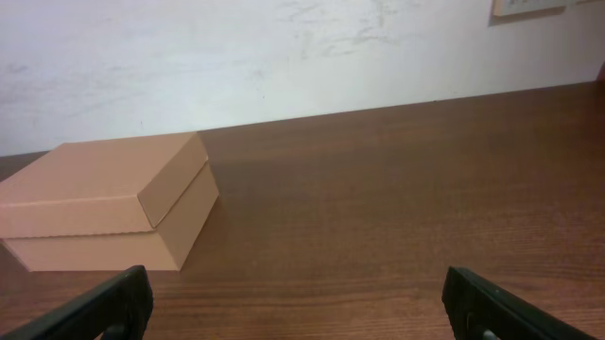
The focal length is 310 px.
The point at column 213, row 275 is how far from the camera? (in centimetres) 31.5 centimetres
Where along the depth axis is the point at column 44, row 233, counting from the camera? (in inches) 12.0 inches
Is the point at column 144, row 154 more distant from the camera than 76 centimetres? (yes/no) no
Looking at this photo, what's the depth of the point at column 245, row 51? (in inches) 21.9 inches
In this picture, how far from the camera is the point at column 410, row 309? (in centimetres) 25.6 centimetres
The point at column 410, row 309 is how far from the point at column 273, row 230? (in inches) 6.6 inches
